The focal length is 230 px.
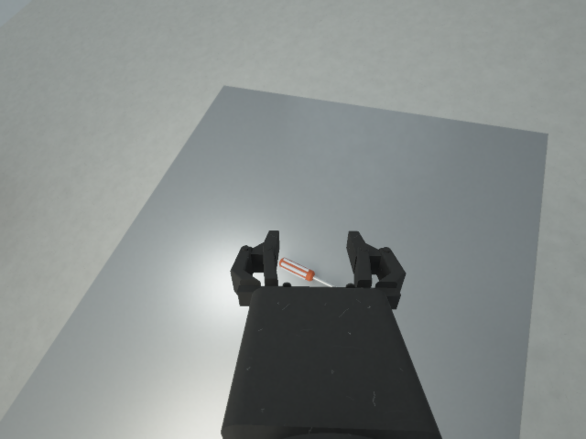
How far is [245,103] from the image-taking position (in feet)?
1.78

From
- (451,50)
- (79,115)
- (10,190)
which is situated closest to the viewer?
(451,50)

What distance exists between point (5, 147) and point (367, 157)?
8.789 ft

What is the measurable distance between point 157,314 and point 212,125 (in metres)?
0.40

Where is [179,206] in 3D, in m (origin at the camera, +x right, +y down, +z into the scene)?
(-0.226, -0.026, 0.466)

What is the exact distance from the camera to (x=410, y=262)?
346mm

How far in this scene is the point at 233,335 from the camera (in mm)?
353

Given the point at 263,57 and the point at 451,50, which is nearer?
the point at 451,50

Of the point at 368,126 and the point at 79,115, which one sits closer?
the point at 368,126

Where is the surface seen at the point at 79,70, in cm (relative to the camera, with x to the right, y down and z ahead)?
(-181.7, -126.4, 199.7)

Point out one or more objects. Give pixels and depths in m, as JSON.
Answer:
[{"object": "screwdriver", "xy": [301, 271], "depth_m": 0.354}]

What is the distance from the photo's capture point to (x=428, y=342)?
30.5cm

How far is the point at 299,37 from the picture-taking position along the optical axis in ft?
5.28

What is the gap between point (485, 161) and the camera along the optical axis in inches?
15.13

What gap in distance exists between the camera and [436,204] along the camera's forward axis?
14.66 inches

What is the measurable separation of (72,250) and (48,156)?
857mm

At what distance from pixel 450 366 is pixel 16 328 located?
5.912 feet

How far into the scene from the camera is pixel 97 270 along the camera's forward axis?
1189mm
